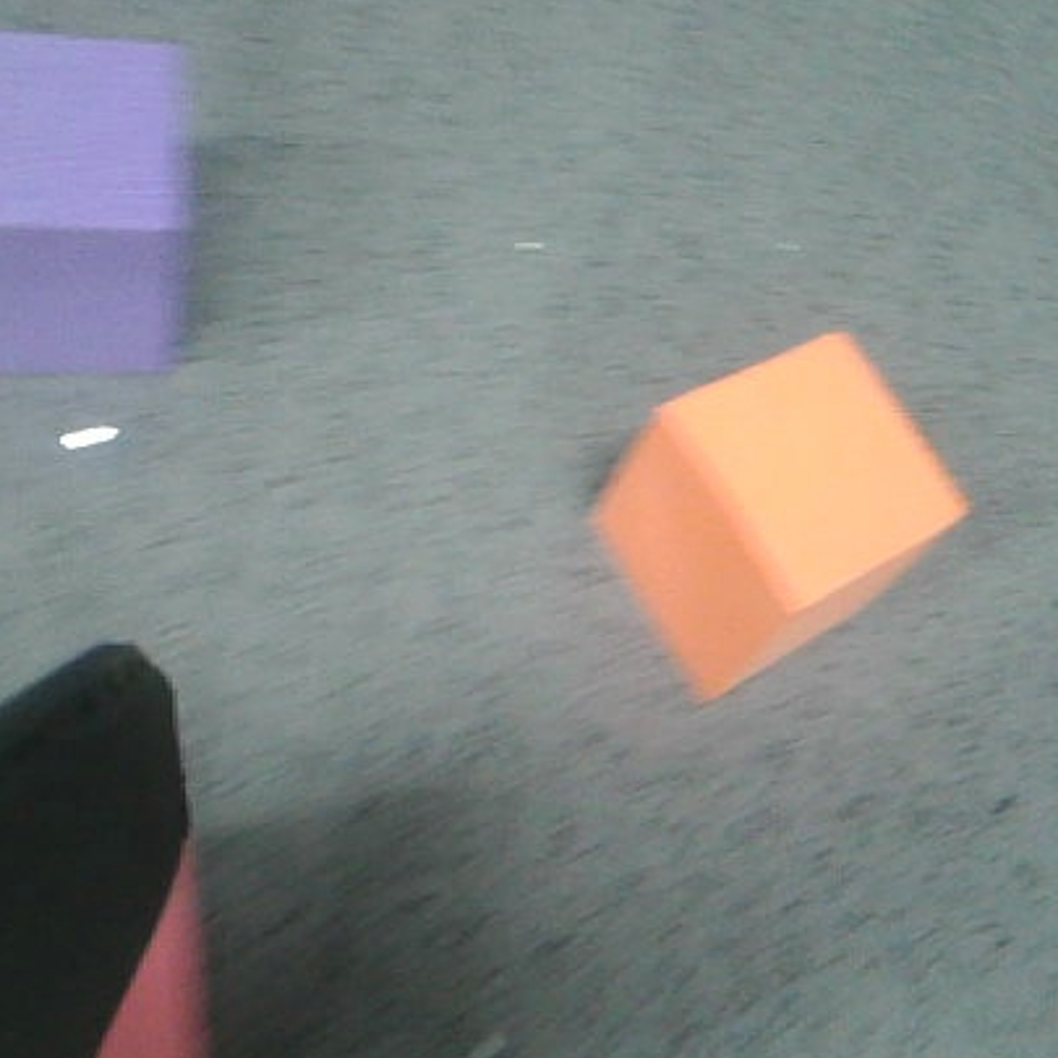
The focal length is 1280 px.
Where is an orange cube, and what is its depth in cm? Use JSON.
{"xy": [779, 489], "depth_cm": 30.1}
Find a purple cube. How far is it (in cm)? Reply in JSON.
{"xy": [35, 215], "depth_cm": 28.4}
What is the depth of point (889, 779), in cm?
33.8
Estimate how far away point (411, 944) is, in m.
0.284
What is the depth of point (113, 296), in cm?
31.0
